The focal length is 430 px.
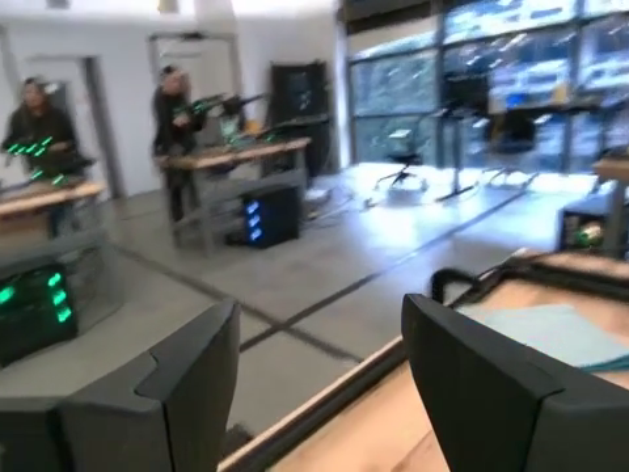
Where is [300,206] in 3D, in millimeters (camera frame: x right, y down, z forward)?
(-142, -277, 4031)

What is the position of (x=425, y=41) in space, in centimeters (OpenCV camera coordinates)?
(140.1, -249.3, 557.5)

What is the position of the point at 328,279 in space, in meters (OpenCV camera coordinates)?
(0.092, 0.324, 3.150)

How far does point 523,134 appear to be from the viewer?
470.8cm

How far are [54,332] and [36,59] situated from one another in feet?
11.94

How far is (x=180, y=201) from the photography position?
3894mm

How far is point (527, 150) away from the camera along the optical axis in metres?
4.89

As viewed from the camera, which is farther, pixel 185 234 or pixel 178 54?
pixel 178 54

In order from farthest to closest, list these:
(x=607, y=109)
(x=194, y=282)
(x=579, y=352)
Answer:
(x=607, y=109) → (x=194, y=282) → (x=579, y=352)

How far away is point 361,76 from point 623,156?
15.231 ft

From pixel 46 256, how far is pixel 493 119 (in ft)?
14.50

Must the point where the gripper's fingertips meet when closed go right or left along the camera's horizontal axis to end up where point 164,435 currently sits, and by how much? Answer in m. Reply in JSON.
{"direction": "left", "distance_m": 0.021}

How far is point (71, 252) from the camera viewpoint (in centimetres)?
259.7

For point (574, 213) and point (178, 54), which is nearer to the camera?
point (574, 213)

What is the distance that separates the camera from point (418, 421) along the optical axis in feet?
1.68

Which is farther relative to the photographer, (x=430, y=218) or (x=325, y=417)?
(x=430, y=218)

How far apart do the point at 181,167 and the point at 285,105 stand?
176.0cm

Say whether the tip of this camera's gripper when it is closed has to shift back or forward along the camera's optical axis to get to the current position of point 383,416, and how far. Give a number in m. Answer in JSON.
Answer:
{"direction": "forward", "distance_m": 0.414}

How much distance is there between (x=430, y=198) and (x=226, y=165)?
2.53 m

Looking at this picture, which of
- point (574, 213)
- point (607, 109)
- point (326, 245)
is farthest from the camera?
point (607, 109)

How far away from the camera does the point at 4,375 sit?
2145 millimetres

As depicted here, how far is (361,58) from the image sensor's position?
613.6 centimetres

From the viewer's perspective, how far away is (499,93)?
4.40m

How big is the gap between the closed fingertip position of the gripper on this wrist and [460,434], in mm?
43

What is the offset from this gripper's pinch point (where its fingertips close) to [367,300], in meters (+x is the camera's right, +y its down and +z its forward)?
(0.334, 0.401, 2.676)

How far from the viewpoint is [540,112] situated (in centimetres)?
448.2

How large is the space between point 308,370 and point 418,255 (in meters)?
1.72
